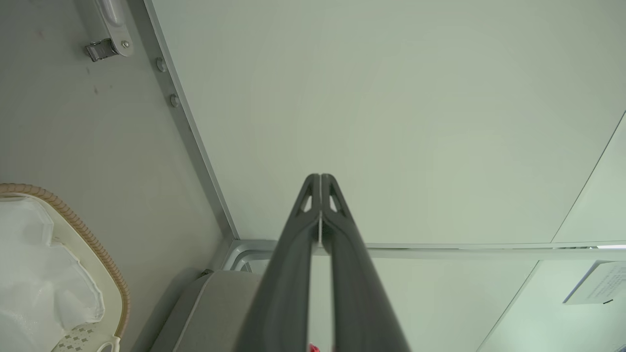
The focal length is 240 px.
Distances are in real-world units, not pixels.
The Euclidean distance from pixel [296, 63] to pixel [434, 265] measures 875 mm.
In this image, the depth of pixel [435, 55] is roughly 520 mm.
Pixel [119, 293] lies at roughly 369 mm from the camera.
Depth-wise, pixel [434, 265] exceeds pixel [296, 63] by 342 mm.
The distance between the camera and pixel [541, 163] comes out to 625 mm.
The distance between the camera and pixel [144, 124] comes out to 602 mm.
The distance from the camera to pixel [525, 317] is 1030 mm.
